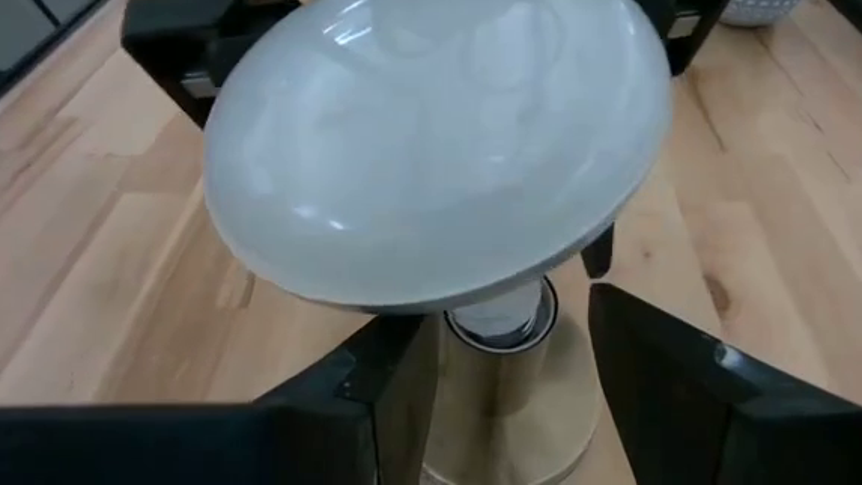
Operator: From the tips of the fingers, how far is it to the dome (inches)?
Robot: Around 1.7 in.
